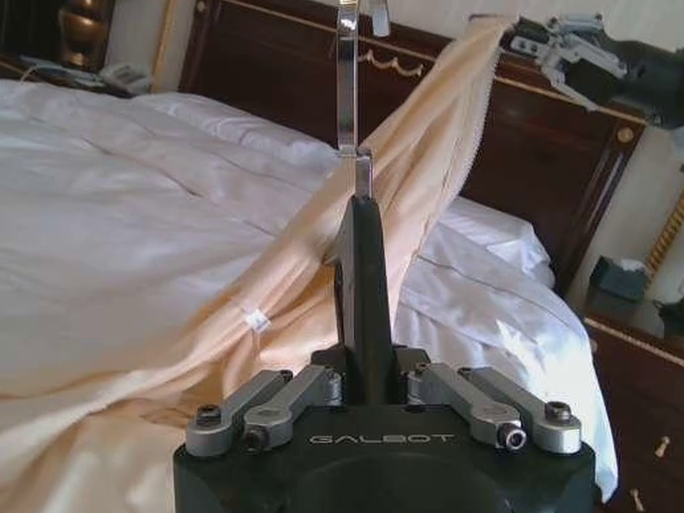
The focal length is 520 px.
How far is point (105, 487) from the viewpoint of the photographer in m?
0.338

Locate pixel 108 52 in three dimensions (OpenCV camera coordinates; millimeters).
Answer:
(-1235, -1079, 2697)

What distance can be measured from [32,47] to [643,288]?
3.634 meters

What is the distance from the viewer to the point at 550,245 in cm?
186.2

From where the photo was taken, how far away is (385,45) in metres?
2.002

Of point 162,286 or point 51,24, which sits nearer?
point 162,286

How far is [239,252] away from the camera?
924mm

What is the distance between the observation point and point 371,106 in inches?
81.25

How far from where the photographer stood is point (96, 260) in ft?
2.452

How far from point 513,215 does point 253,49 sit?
4.305 ft

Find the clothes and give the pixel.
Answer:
(422, 180)

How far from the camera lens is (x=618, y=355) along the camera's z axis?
135.9 centimetres

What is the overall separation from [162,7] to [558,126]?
193.2cm

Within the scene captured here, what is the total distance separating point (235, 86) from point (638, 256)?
1.768m

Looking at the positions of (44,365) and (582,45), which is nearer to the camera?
(582,45)

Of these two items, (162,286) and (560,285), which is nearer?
(162,286)

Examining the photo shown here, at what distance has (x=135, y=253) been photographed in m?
0.800

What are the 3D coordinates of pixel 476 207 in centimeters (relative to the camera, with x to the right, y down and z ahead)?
(45.9, -16.8, 178.2)

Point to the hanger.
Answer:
(347,88)
